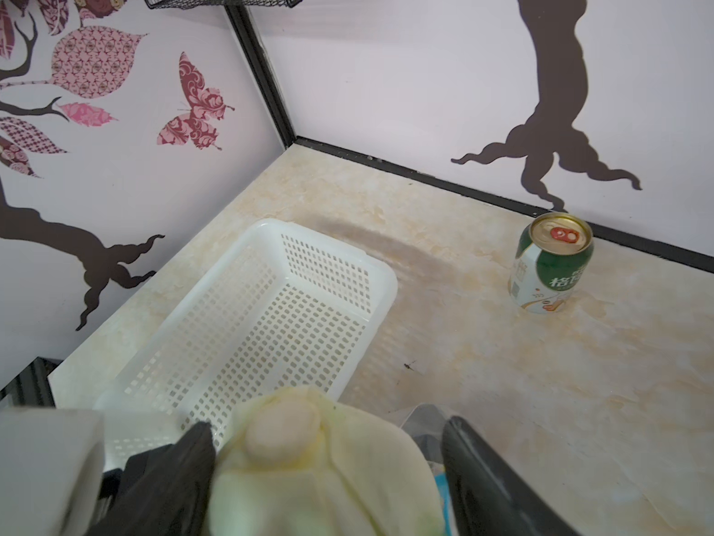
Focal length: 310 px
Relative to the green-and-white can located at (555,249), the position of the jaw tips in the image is lower.
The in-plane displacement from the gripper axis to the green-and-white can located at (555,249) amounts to 234 mm right and 44 mm down.
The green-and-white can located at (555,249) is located 323 mm from the end effector's fingertips.
